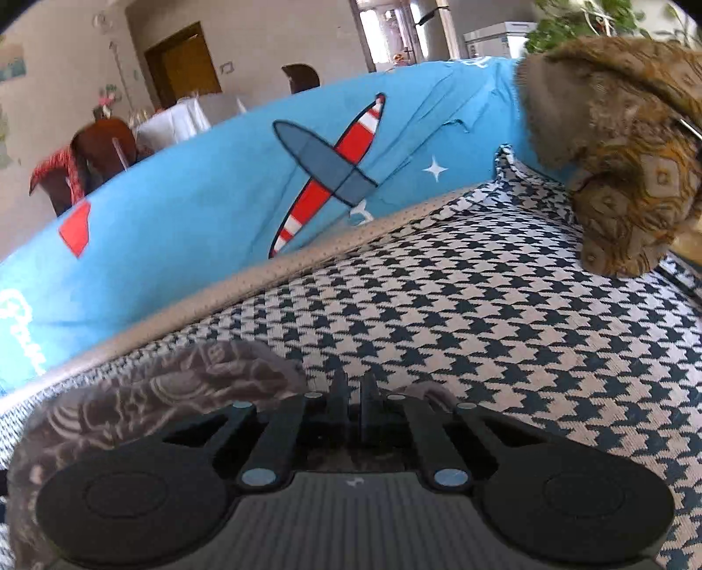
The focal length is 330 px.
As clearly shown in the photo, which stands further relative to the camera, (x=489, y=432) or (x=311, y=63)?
(x=311, y=63)

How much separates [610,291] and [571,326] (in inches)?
2.17

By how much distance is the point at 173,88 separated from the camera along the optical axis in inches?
117.46

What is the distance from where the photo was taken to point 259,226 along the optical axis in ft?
1.039

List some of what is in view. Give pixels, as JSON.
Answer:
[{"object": "garment", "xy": [145, 395]}, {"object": "throw", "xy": [623, 145]}]

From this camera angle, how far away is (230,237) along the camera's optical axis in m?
0.313

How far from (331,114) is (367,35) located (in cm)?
379.7

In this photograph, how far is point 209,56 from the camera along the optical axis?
2.790 metres

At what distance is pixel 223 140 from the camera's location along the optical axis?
0.937 ft

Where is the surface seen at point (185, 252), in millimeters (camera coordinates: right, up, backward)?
(-176, 54, -306)

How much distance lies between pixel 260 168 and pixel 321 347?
0.196 metres

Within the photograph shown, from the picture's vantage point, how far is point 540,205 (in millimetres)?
335

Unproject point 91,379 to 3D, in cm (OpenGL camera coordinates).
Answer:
(-29.2, -8.4, -26.8)

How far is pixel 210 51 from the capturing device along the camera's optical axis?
271.9 cm

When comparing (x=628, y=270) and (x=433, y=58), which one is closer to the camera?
(x=628, y=270)

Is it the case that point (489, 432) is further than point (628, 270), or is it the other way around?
point (628, 270)

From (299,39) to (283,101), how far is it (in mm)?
3707

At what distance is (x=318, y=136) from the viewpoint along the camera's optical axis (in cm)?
30.1
